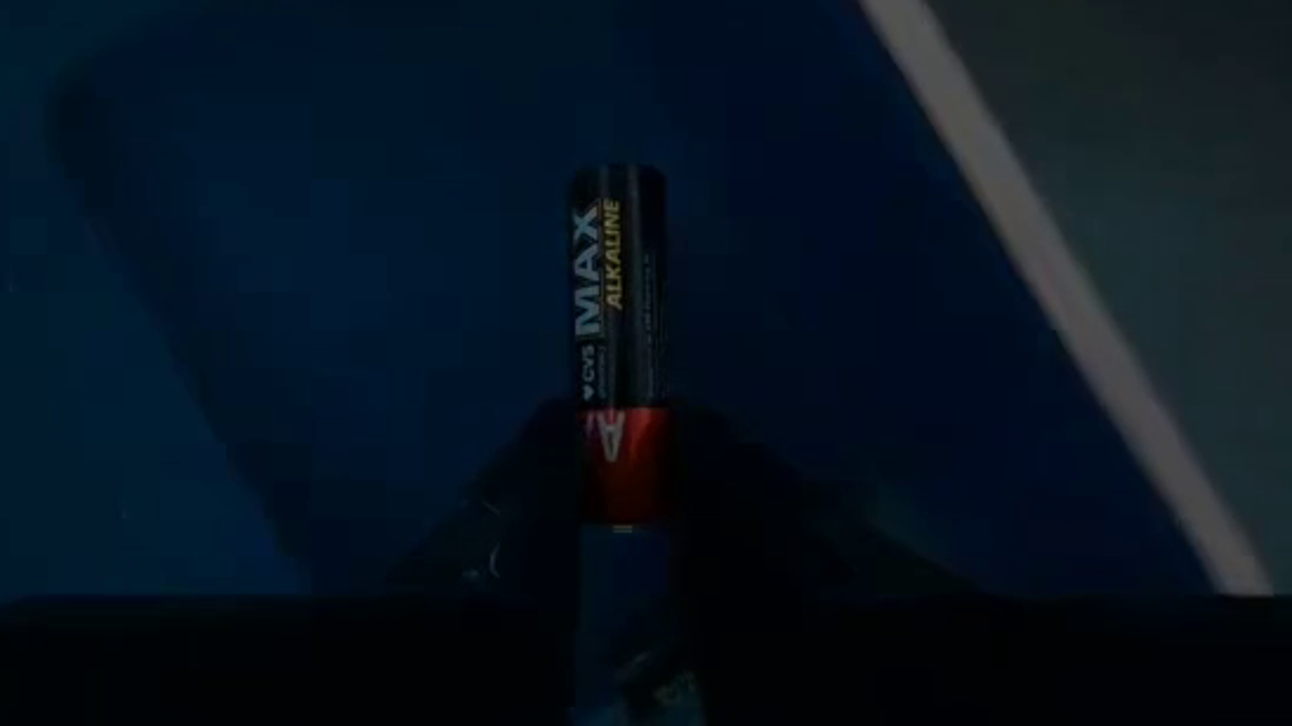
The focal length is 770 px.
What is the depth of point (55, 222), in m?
0.154
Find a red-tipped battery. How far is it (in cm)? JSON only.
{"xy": [614, 192], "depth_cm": 10.1}
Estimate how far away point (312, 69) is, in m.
0.154
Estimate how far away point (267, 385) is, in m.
0.152
